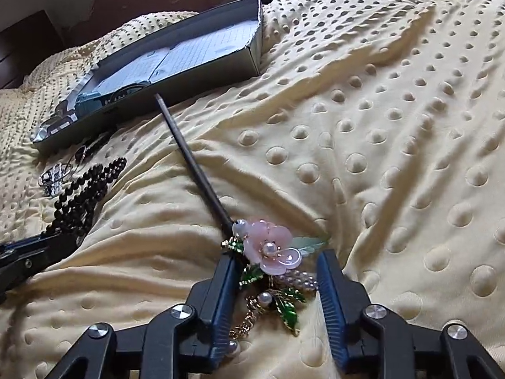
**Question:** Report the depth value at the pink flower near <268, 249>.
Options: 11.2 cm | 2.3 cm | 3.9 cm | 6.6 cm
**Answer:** 11.2 cm

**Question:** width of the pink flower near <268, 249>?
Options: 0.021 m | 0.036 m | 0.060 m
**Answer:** 0.021 m

